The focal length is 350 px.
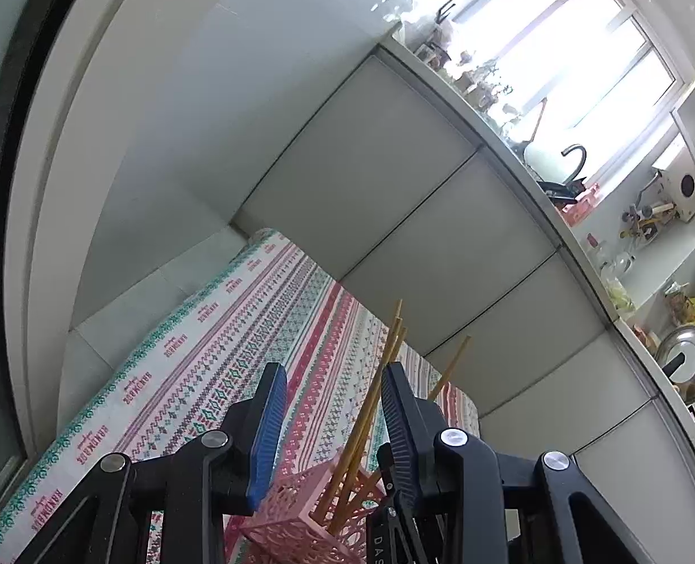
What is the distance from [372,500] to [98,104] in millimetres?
326

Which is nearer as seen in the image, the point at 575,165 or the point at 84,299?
the point at 84,299

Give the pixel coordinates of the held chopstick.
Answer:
[451,367]

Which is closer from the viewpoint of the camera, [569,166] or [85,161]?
[85,161]

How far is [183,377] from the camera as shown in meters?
0.31

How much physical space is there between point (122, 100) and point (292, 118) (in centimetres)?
75.6

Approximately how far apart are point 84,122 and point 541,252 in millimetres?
1120

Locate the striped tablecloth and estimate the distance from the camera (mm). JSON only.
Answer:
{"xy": [211, 355], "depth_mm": 353}

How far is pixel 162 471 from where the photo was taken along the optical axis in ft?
0.21

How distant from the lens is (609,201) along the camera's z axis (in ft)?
4.32

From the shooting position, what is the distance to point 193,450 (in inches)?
2.69

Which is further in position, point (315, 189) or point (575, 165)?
point (575, 165)

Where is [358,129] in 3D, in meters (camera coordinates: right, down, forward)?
(0.034, -0.430, 0.912)

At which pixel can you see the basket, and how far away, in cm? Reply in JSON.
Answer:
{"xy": [301, 530], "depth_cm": 19.8}

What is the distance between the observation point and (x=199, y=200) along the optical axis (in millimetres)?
700

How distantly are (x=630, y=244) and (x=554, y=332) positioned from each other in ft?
2.84

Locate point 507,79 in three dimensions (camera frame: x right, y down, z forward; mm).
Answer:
(754, -942, 1298)

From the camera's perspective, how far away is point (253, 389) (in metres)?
0.36

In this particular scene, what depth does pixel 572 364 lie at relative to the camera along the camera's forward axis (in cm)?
106.5

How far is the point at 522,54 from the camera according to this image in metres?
1.26
